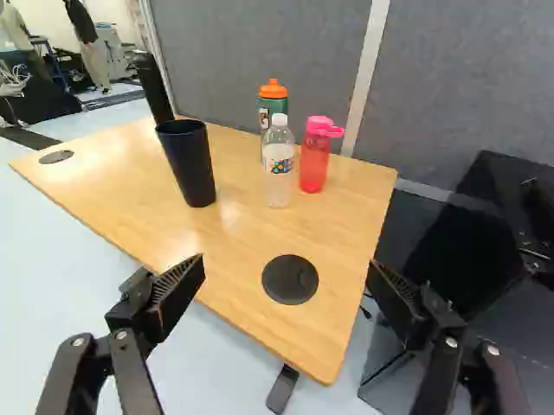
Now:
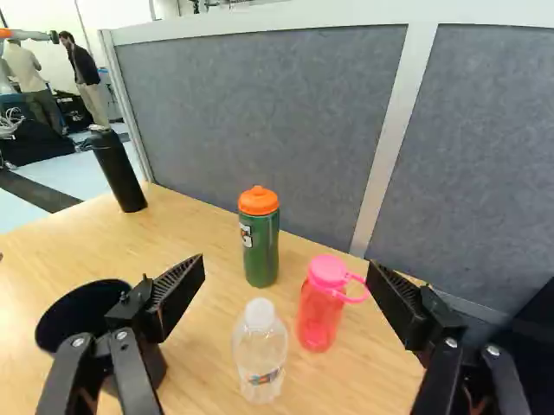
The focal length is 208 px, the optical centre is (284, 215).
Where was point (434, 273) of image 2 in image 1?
[403, 164]
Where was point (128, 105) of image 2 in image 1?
[157, 40]
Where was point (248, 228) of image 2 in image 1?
[266, 110]
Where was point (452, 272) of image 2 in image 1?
[415, 161]
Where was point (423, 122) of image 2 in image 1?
[394, 31]
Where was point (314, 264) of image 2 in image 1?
[310, 117]
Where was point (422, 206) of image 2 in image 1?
[394, 104]
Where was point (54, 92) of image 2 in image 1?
[53, 50]
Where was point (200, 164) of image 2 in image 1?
[219, 90]
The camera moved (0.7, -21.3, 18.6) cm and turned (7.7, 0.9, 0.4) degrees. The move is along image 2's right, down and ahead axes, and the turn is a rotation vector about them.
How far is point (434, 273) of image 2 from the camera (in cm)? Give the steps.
In image 1: (403, 164)
Lens distortion: small
Without the rotation = (403, 164) rotated by (-7.7, -0.9, -0.4) degrees = (396, 192)
Shift in y = 192 − 273 = -81 px
Pixels from centre = 192 − 215 = -23 px
Depth = (focal length × move down − pixels from centre × move ahead) ÷ shift = (208 × (-21.3) − (-23) × 18.6) ÷ (-81) = (-4430.4 − (-427.8)) ÷ (-81) = -4002.6 ÷ (-81) = 49.4 cm
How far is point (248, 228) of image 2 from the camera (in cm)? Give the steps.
In image 1: (266, 110)
Lens distortion: small
Without the rotation = (266, 110) rotated by (-7.7, -0.9, -0.4) degrees = (263, 143)
Shift in y = 143 − 228 = -85 px
Pixels from centre = 143 − 215 = -72 px
Depth = (focal length × move down − pixels from centre × move ahead) ÷ shift = (208 × (-21.3) − (-72) × 18.6) ÷ (-85) = (-4430.4 − (-1339.2)) ÷ (-85) = -3091.2 ÷ (-85) = 36.4 cm
